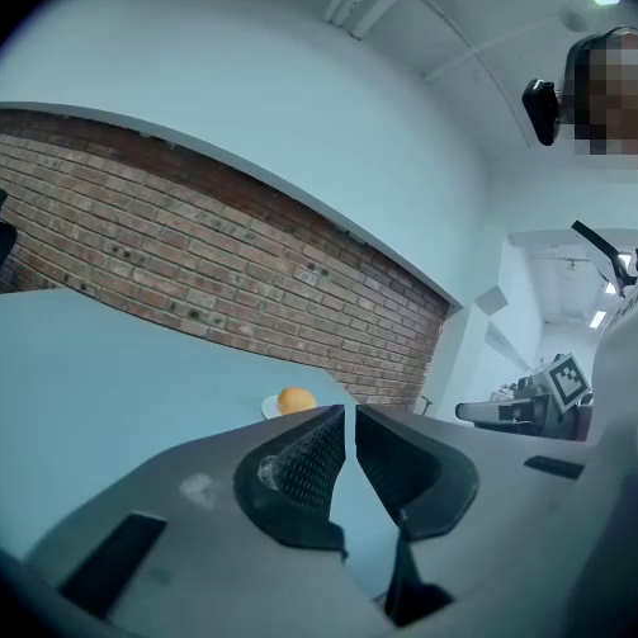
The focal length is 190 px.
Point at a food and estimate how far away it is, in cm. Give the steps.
Location: (293, 400)
Edge pixels: (278, 402), (311, 395)
Size in the image = √((311 - 278)² + (402 - 395)²) = 34 px
Real size ≈ 7.5 cm
Depth = focal length · real size / size in the image = 190 · 7.5 / 34 = 41.9 cm
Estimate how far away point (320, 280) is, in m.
0.86
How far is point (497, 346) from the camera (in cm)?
214.7
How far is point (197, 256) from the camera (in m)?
0.59
